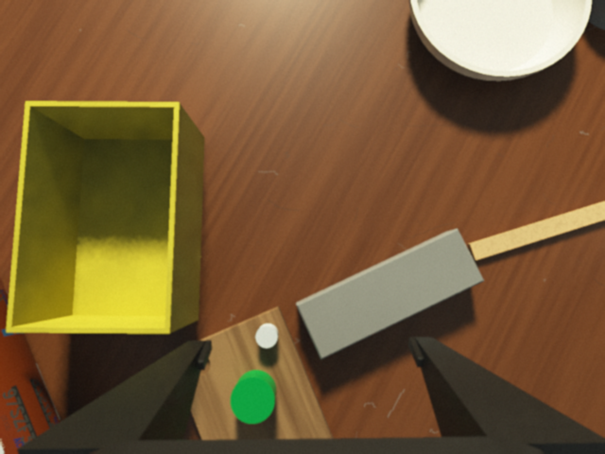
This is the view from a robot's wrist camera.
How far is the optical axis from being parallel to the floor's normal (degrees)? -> 6 degrees.
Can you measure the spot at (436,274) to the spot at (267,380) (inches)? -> 4.2 in.
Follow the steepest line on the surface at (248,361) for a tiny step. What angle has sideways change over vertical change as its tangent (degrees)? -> 90 degrees.
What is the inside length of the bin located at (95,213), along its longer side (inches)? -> 4.2 in.
